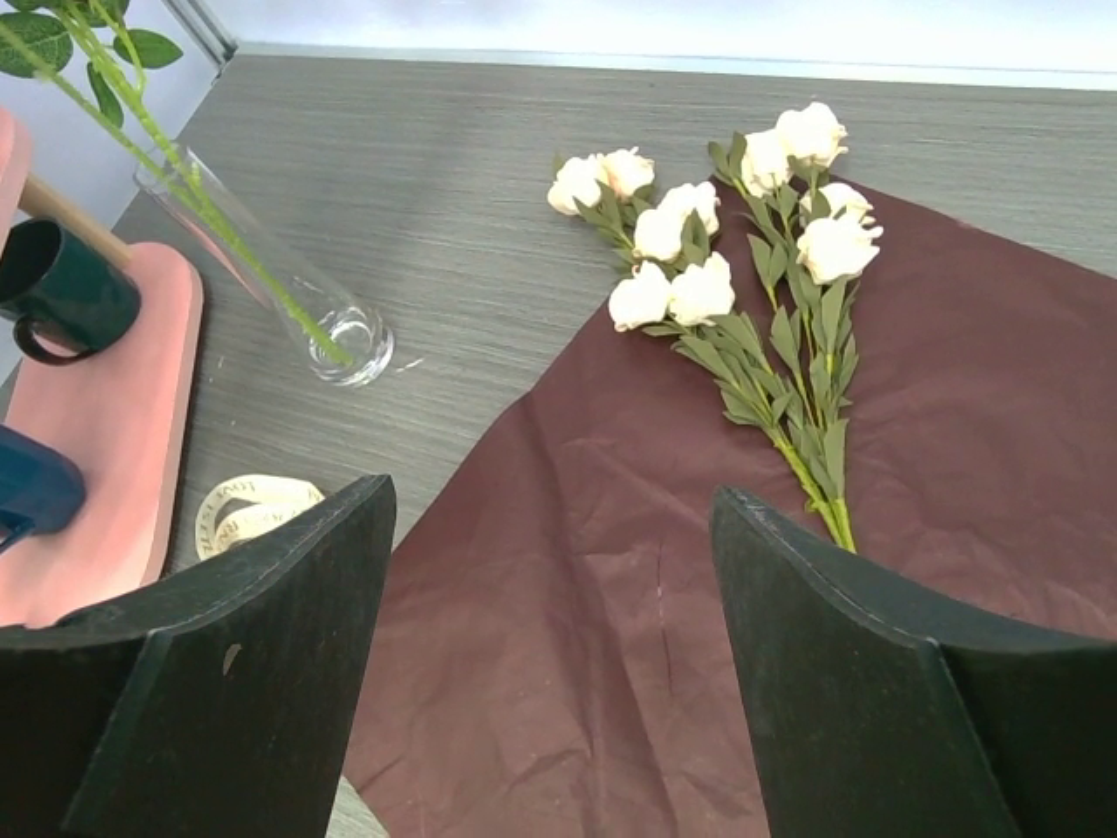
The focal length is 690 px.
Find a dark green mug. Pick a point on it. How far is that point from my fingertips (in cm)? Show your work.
Where the fingertips would meet: pixel (548, 501), depth ≈ 14.9 cm
Dark green mug: pixel (63, 295), depth ≈ 53.6 cm
Ahead = object depth − fingertip depth = 53.6 − 14.9 = 38.7 cm
Right of the fingertips ≈ -39.2 cm
Down from the fingertips ≈ -11.5 cm
Total distance = √(ahead² + right² + down²) = √(38.7² + (-39.2)² + (-11.5)²) = 56.3 cm
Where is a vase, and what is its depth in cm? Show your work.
Pixel: (342, 339)
Edges: (157, 153), (378, 374)
Apparent span = √((378 − 157)² + (374 − 153)²) = 313 px
Real span ≈ 21.4 cm
Depth = focal length × real span ÷ apparent span = 690 × 21.4 ÷ 313 = 47.2 cm
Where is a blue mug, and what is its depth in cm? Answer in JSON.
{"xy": [41, 480], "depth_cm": 48.8}
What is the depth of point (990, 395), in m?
0.408
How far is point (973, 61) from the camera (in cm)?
52.1
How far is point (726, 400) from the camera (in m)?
0.437
